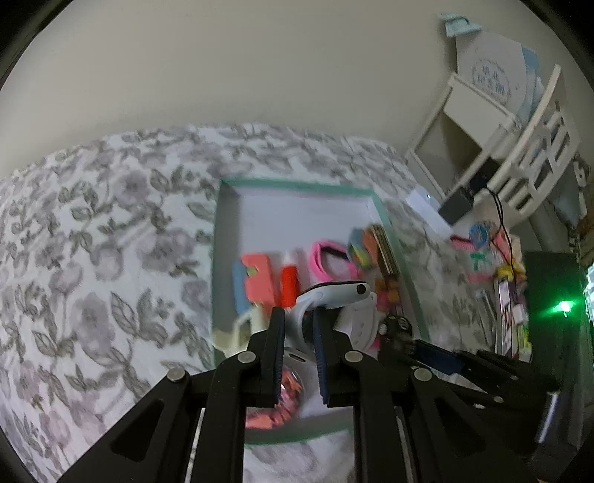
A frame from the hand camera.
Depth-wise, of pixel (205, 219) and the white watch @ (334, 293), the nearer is the white watch @ (334, 293).
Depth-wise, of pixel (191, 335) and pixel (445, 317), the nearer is pixel (191, 335).
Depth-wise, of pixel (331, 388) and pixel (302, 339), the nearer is pixel (331, 388).
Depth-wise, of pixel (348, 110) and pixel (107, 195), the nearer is pixel (107, 195).
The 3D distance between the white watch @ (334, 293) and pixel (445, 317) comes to 10.6 inches.
